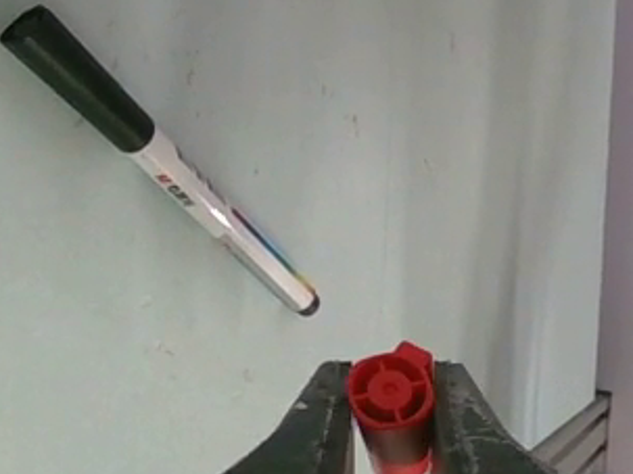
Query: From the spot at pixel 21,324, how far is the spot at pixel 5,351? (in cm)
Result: Around 0.7 cm.
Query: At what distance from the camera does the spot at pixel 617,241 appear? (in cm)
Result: Around 76.8 cm.
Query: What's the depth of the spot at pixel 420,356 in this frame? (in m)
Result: Around 0.136 m.
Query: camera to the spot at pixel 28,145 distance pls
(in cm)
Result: Around 20.1 cm.
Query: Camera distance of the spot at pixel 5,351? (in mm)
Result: Around 197 mm.
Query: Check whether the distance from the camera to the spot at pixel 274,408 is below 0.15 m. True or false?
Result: False.
